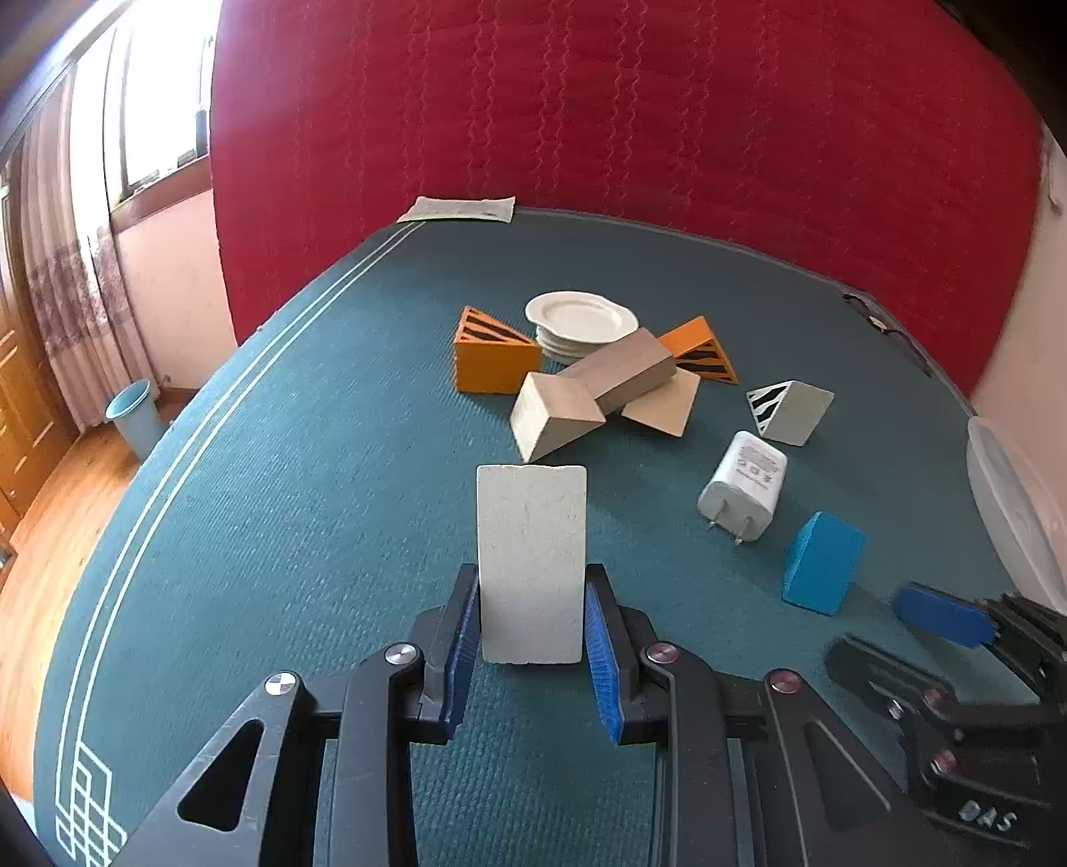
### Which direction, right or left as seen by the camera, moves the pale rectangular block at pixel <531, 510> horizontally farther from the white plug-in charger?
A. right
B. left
B

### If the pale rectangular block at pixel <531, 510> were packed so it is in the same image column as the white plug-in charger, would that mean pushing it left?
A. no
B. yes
A

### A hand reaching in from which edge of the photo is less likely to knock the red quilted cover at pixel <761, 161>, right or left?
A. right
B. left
B

